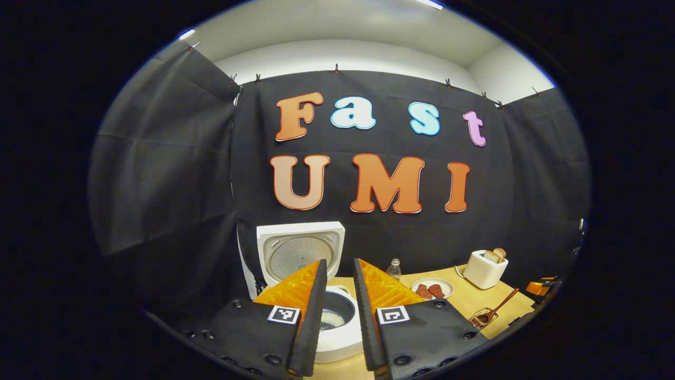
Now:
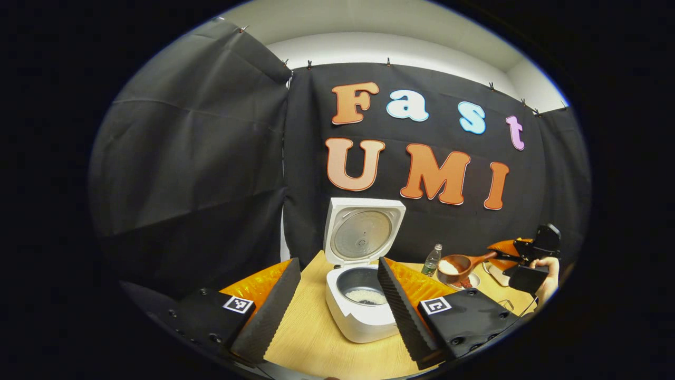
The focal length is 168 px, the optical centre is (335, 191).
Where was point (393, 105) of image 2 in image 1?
[338, 114]
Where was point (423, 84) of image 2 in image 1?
[371, 89]
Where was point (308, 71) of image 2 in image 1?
[255, 85]
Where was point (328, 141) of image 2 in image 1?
[272, 160]
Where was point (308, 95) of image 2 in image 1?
[255, 111]
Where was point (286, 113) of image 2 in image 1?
[232, 132]
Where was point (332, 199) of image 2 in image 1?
[258, 228]
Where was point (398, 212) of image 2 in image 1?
[337, 234]
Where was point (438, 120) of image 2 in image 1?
[386, 125]
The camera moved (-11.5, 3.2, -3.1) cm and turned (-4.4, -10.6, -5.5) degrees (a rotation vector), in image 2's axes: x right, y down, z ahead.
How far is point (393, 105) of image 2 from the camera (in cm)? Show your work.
Match in image 1: (338, 114)
Lens distortion: too large to triangulate
Estimated depth ≈ 74.5 cm
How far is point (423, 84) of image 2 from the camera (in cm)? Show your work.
Match in image 1: (371, 89)
Lens distortion: too large to triangulate
Estimated depth ≈ 66.0 cm
